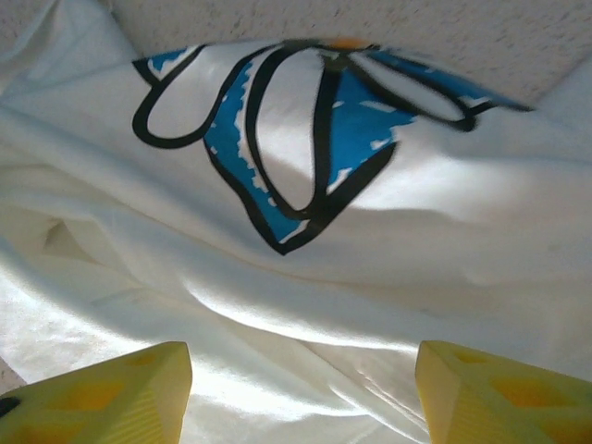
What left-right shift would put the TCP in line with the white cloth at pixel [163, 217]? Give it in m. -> left by 0.065
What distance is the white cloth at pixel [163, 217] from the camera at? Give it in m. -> 0.171
